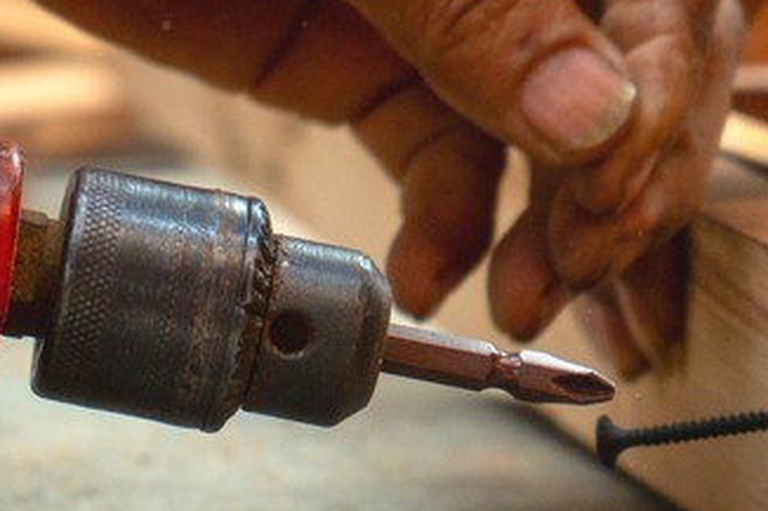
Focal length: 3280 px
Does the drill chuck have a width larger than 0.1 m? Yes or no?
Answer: No.
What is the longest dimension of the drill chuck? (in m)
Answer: About 0.06 m.
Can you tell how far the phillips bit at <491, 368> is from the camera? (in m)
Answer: About 0.58 m.
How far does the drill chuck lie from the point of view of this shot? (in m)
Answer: About 0.55 m.
